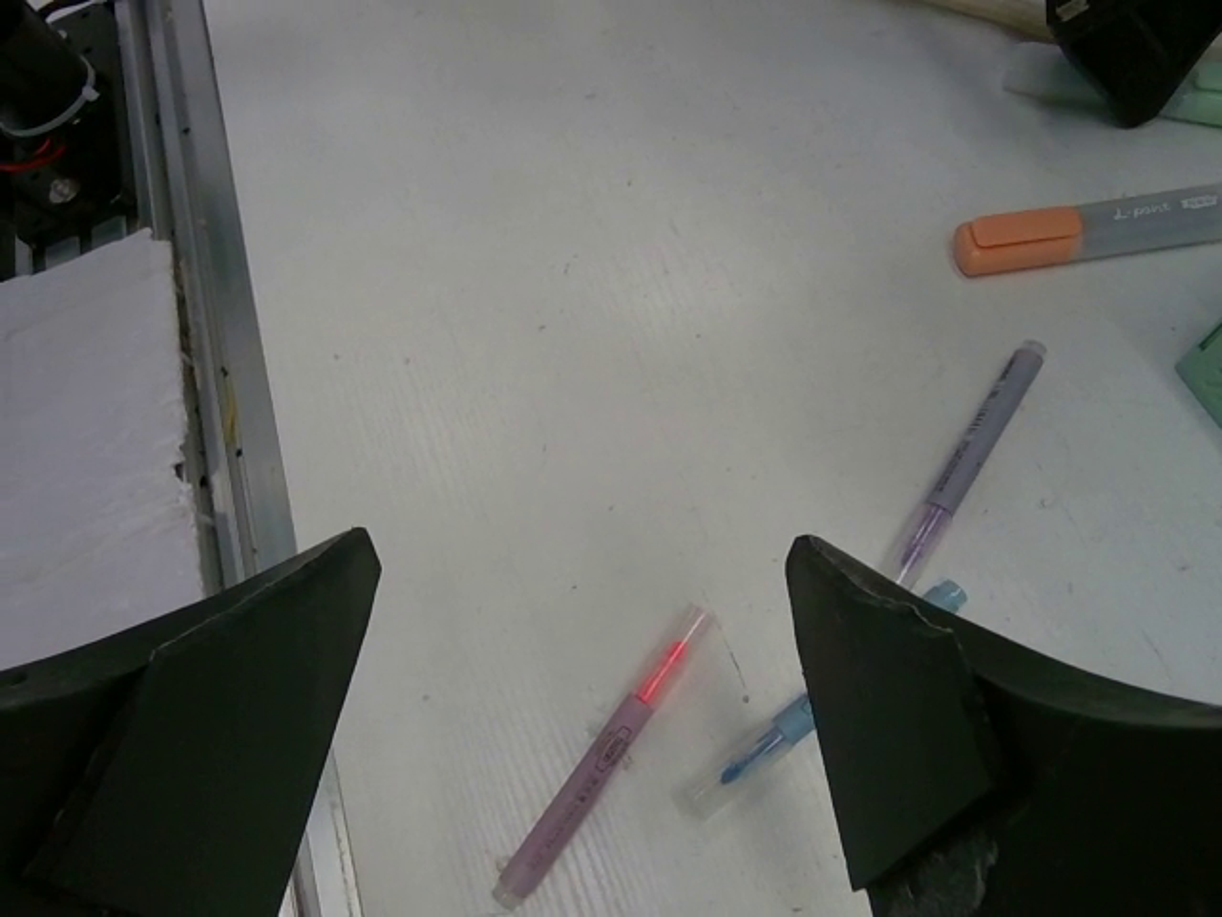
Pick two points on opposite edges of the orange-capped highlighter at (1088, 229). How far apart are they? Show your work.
Actual size ≈ 2.2 cm
Edge pixels: (1085, 204), (1092, 257)
Size in the image = √((1092 − 1085)² + (257 − 204)²) = 53 px
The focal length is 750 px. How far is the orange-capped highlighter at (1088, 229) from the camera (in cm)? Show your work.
Depth = focal length × actual size / size in the image = 750 × 2.2 / 53 = 31.1 cm
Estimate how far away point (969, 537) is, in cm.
27.4
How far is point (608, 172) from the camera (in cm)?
37.4
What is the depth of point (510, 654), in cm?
28.9
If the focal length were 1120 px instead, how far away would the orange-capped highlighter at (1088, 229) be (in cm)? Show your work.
Depth = focal length × actual size / size in the image = 1120 × 2.2 / 53 = 46.5 cm
